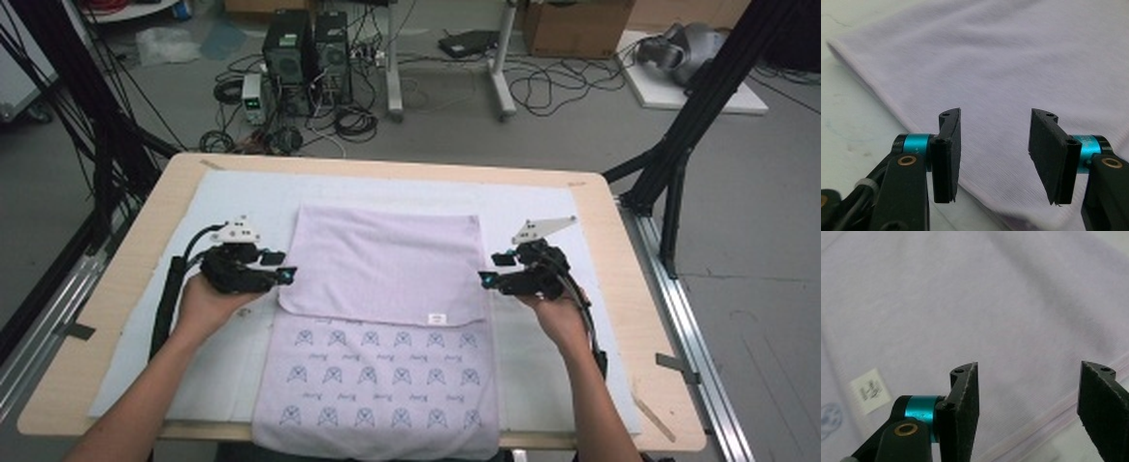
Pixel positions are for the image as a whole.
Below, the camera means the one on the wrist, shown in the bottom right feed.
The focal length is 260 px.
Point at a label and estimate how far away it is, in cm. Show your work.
Position in the image: (871, 391)
Edge pixels: (854, 400), (883, 384)
Size in pixels = √((883 − 854)² + (400 − 384)²) = 33 px
Physical size ≈ 2.1 cm
Distance from the camera = focal length × physical size / size in pixels = 260 × 2.1 / 33 = 16.5 cm
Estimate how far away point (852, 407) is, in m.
0.168
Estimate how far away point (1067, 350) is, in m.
0.185
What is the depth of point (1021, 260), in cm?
23.4
